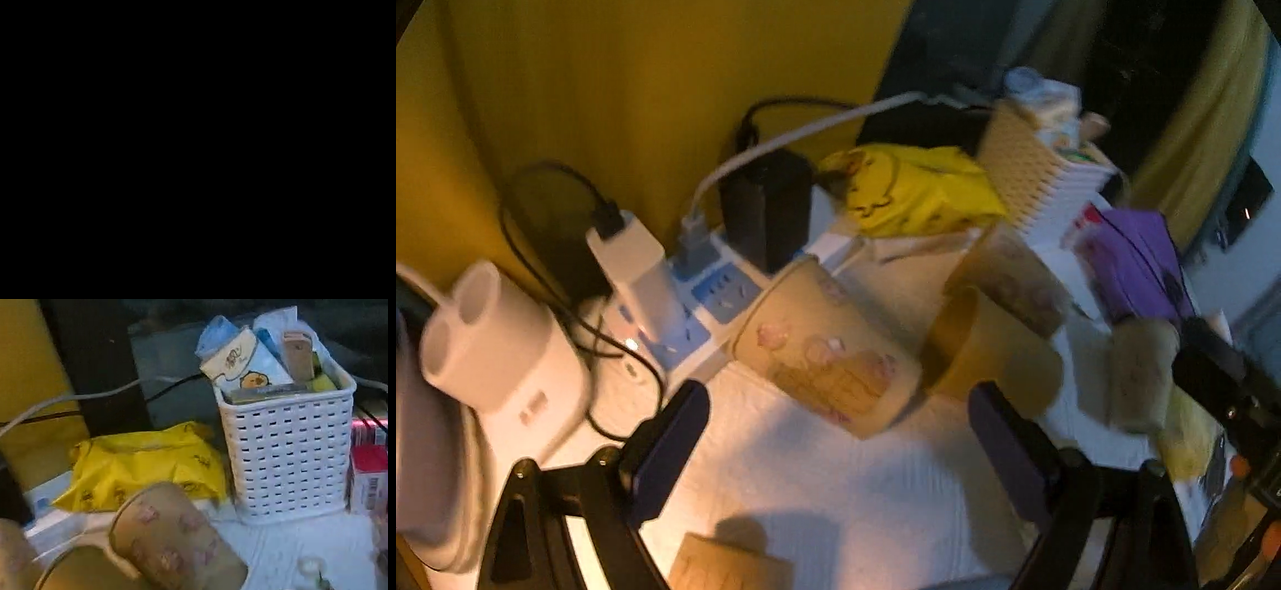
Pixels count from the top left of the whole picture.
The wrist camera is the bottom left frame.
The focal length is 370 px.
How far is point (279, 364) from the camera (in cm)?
24.8
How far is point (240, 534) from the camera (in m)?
0.300
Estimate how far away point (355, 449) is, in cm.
26.9
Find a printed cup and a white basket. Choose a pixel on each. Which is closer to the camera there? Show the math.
Printed cup: pixel (179, 549), depth ≈ 23.3 cm
White basket: pixel (287, 453), depth ≈ 25.8 cm
Depths: 23.3 < 25.8
Closer: printed cup
